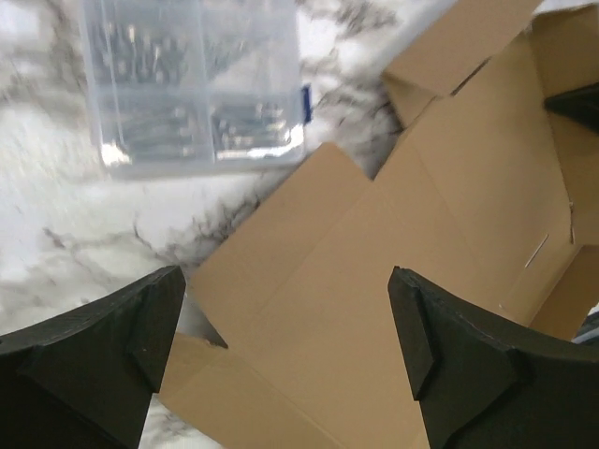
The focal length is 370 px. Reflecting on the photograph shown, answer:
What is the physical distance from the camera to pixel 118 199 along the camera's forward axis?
0.255m

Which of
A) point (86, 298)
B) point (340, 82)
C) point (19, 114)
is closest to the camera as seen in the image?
point (19, 114)

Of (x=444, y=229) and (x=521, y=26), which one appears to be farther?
(x=444, y=229)

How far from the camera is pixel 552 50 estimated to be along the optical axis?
1.217ft

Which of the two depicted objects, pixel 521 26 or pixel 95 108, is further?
pixel 521 26

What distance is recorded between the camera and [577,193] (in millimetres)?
469

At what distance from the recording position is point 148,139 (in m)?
0.256

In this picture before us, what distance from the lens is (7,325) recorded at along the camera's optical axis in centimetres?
23.4

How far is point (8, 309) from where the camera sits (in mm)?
233

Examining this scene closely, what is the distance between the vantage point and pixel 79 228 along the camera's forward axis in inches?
9.69

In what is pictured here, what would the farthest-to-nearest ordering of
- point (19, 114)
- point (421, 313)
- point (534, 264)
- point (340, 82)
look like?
point (534, 264) > point (340, 82) > point (19, 114) > point (421, 313)

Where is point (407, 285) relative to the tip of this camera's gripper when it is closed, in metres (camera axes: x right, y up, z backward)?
(0.042, 0.000, 0.025)

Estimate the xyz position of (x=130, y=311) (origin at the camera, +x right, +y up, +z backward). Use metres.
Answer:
(-0.048, -0.023, -0.102)

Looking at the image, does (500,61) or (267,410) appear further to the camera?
(500,61)

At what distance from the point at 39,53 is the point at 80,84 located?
26mm

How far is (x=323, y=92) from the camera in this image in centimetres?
31.7

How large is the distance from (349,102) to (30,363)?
12.30 inches

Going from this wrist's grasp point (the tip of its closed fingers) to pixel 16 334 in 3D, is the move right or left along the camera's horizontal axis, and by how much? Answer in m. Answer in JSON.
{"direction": "left", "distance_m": 0.054}

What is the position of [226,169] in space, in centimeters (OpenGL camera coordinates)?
(-5.9, 4.6, -28.6)

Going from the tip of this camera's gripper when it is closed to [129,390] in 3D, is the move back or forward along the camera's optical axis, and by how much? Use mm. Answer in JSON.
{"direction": "back", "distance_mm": 47}

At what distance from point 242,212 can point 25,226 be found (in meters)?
0.145

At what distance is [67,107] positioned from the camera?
0.776 feet

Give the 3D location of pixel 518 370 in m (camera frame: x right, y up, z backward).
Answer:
(0.036, -0.024, -0.061)

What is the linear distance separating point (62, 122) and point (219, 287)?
15.0 centimetres

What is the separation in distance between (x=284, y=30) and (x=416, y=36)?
143mm

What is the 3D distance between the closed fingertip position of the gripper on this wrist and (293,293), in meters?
0.145

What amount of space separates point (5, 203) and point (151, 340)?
185 mm
